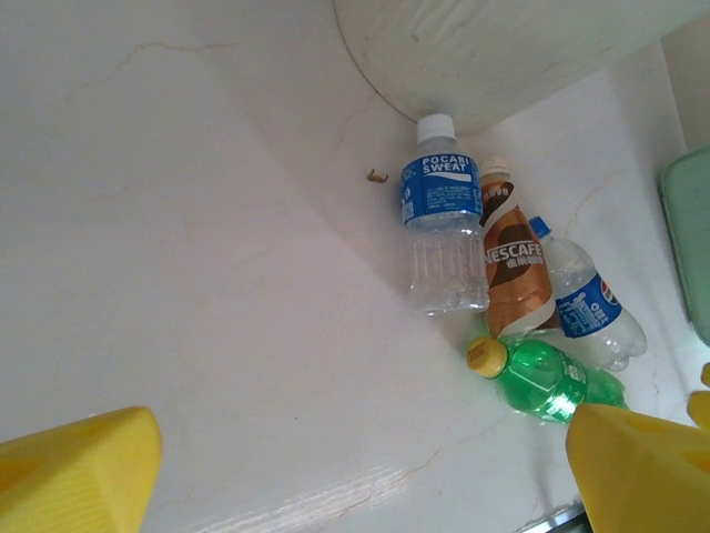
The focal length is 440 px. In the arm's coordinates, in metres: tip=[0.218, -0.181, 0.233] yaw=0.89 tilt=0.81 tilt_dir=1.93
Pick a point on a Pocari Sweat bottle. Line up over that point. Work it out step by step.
Pocari Sweat bottle: at (444, 222)
Going straight down, the gripper lands at: (204, 388)
Gap right in the picture ~ 0.154 m
Gap up in the picture ~ 0.117 m
Picture right, in the arm's axes = (cos(yaw), sin(yaw)) = (cos(0.89), sin(0.89)) = (0.629, 0.777)
Picture up, in the arm's axes = (-sin(yaw), cos(yaw)) = (-0.777, 0.629)
Move = gap right * picture right + gap up * picture up = 0.154 * (0.629, 0.777) + 0.117 * (-0.777, 0.629) = (0.006, 0.193) m
New position = tip + move = (0.218, -0.181) + (0.006, 0.193) = (0.224, 0.012) m
Distance to move = sqrt(0.006**2 + 0.193**2) = 0.193 m
Lined up before moving (within 0.02 m)? 0.193 >= 0.02, so no
